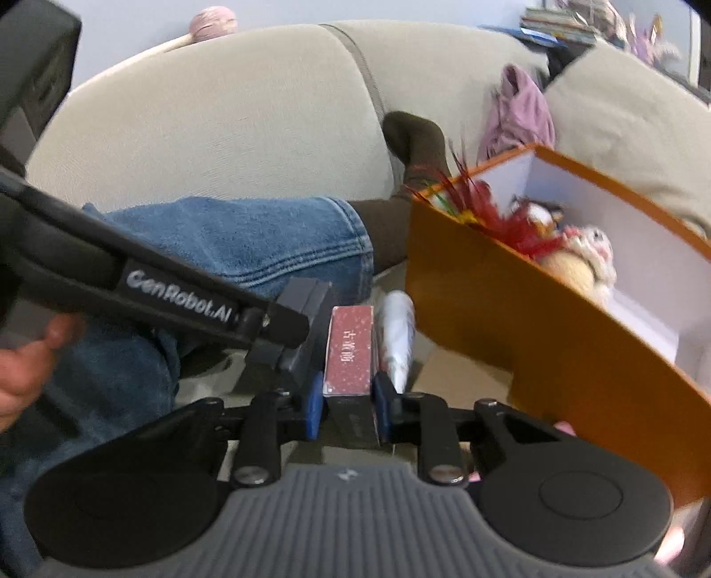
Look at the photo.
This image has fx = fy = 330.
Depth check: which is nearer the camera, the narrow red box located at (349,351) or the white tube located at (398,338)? The narrow red box
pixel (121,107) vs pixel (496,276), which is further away Pixel (121,107)
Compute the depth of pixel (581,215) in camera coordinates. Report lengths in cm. Around 28.4 cm
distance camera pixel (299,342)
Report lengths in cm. Around 15.8 cm
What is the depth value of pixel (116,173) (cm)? Around 25.2 cm
